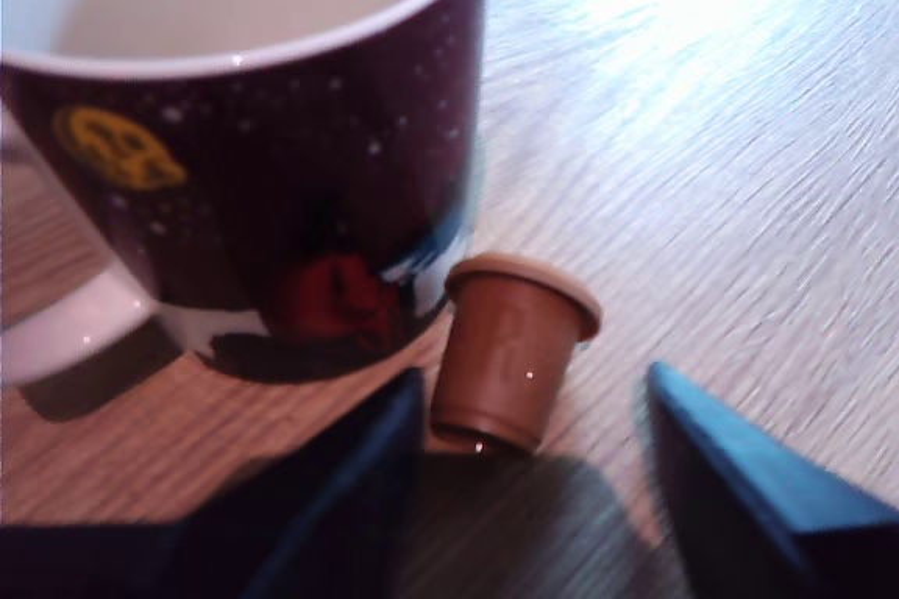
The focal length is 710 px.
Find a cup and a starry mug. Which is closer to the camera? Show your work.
Cup: pixel (525, 314), depth ≈ 11.1 cm
Starry mug: pixel (241, 64), depth ≈ 7.8 cm
Depths: 7.8 < 11.1
Closer to the camera: starry mug
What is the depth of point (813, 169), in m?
0.188
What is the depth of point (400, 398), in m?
0.116
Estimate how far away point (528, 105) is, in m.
0.207
